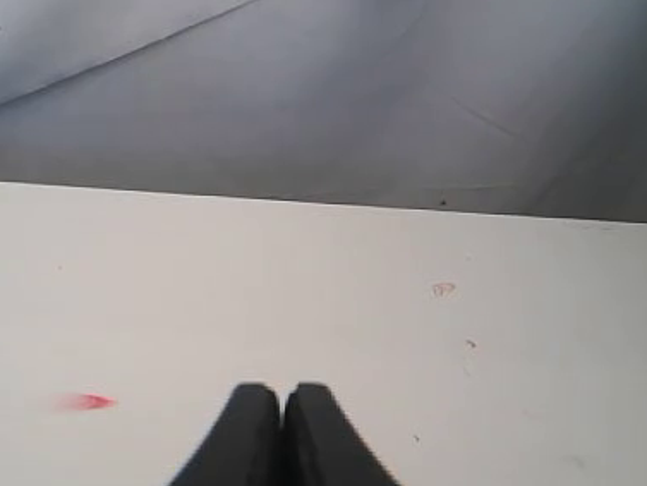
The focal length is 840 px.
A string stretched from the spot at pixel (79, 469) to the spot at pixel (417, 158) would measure sixty-seven centimetres.
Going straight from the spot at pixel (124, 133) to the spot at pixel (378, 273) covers forty-nine centimetres.
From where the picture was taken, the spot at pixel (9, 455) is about forty-two centimetres away.
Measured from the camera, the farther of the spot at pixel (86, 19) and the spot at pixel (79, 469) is the spot at pixel (86, 19).
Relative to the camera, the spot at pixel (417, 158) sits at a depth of one hundred one centimetres.
